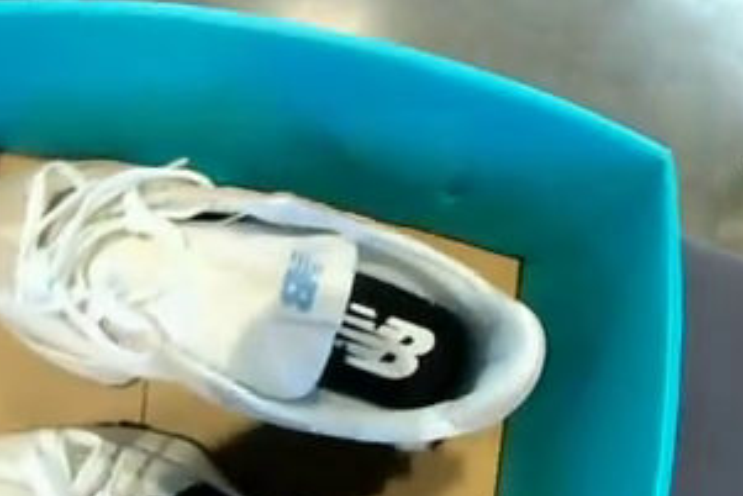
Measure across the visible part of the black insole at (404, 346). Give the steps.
Real size ≈ 4.8 cm
Edge pixels: (385, 406), (420, 298)
Apparent size = √((420 - 385)² + (406 - 298)²) = 114 px
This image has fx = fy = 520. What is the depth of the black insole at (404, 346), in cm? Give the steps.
Depth = focal length × real size / apparent size = 520 × 4.8 / 114 = 21.9 cm
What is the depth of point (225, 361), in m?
0.166
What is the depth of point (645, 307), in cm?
20.8
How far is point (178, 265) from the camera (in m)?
0.175
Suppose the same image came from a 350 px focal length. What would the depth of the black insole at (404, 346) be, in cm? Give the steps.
Depth = focal length × real size / apparent size = 350 × 4.8 / 114 = 14.7 cm
